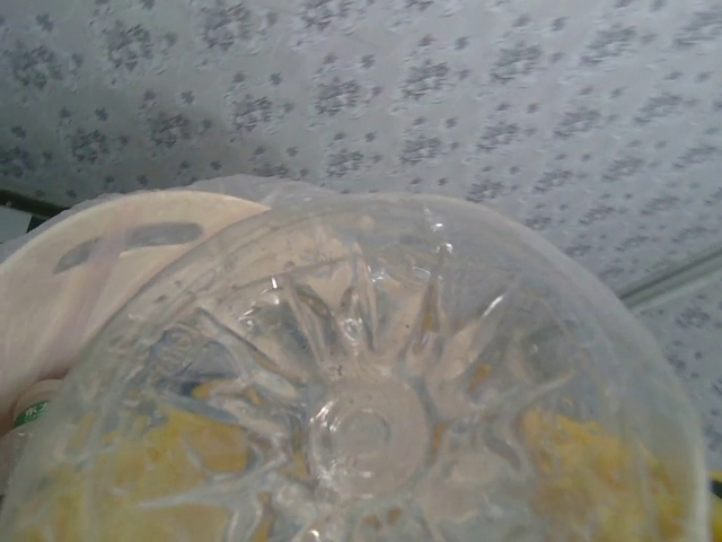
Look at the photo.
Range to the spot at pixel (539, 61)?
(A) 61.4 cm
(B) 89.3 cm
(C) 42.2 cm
(C) 42.2 cm
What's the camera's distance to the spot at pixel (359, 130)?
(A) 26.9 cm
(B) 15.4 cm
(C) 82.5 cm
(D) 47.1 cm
(D) 47.1 cm
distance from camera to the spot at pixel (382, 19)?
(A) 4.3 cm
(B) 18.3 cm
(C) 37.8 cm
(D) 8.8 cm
(C) 37.8 cm
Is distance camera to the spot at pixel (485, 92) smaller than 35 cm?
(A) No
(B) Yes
(A) No
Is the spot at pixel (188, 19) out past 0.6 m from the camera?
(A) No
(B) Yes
(A) No
